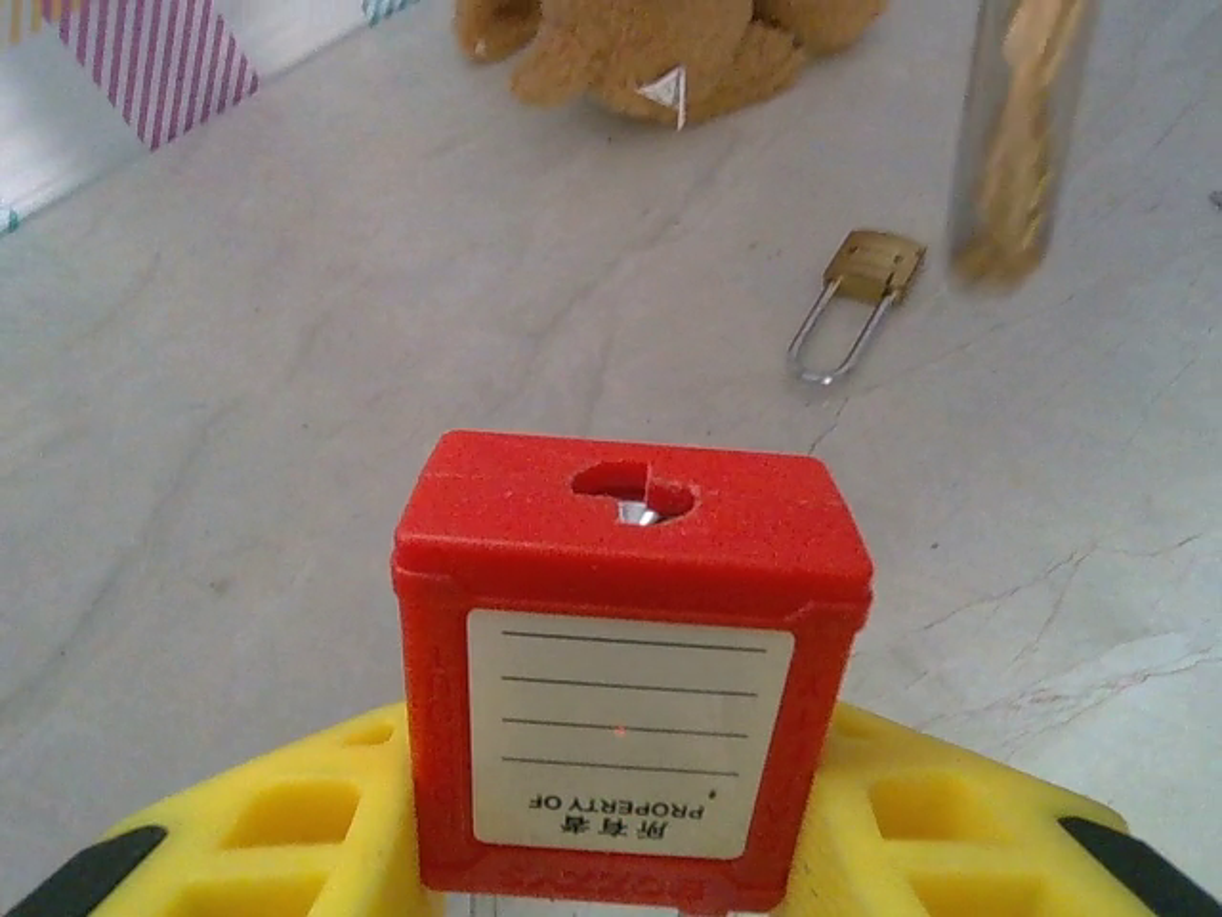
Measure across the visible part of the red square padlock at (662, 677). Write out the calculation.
Real span ≈ 3.7 cm
Edges: (405, 658), (838, 691)
Apparent span = √((838 − 405)² + (691 − 658)²) = 434 px
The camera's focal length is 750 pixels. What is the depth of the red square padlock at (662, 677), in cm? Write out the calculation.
Depth = focal length × real span ÷ apparent span = 750 × 3.7 ÷ 434 = 6.4 cm
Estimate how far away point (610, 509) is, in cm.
6.4
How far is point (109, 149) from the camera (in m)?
0.477
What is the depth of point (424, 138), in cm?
41.9
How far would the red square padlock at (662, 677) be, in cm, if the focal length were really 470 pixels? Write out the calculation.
Depth = focal length × real span ÷ apparent span = 470 × 3.7 ÷ 434 = 4.0 cm
